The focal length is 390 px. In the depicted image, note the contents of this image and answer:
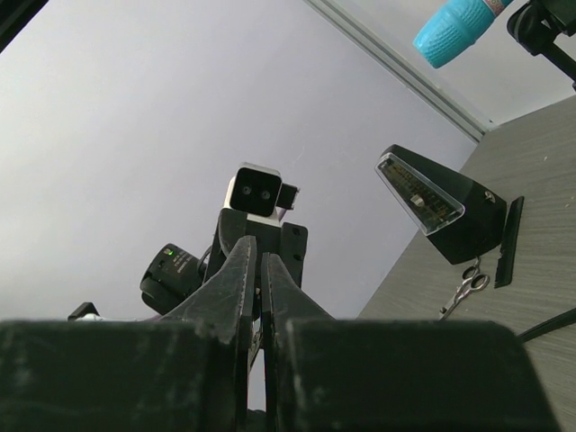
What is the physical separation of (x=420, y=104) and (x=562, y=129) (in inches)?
13.50

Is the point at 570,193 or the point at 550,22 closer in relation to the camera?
the point at 550,22

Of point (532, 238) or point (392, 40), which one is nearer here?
point (532, 238)

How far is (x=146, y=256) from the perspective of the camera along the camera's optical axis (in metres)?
0.800

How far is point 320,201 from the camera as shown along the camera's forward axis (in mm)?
879

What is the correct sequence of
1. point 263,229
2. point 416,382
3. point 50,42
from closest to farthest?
1. point 416,382
2. point 263,229
3. point 50,42

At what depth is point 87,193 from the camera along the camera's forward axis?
2.587 ft

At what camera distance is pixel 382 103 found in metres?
0.912

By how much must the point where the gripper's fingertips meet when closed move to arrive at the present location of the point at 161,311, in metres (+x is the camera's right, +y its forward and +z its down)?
(-0.120, 0.244, 0.081)

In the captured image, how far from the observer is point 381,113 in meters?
0.910

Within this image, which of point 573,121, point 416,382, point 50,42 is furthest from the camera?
point 50,42

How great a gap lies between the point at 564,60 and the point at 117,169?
0.753m

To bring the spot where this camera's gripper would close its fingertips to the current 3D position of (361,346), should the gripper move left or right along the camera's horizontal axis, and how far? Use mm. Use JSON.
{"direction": "right", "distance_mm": 17}

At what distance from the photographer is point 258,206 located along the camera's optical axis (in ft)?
1.175

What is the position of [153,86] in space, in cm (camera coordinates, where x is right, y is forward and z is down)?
(-29.0, 82.2, -27.8)

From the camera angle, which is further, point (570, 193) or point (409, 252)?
point (409, 252)

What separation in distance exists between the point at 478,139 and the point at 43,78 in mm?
974

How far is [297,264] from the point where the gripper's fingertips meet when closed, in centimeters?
15.2

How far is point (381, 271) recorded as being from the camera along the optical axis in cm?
89.5

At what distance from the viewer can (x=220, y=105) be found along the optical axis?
0.846 meters

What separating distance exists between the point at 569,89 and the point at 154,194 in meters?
0.796

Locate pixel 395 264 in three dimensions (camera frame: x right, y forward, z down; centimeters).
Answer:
(24.5, 90.2, 11.0)

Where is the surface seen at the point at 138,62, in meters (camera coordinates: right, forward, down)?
(-0.322, 0.817, -0.330)

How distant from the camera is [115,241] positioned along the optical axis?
79.4cm

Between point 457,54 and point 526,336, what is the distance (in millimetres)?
293

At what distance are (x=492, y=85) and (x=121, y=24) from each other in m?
0.781

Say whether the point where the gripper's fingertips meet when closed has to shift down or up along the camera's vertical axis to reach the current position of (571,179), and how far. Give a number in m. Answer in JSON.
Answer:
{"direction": "up", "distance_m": 0.065}
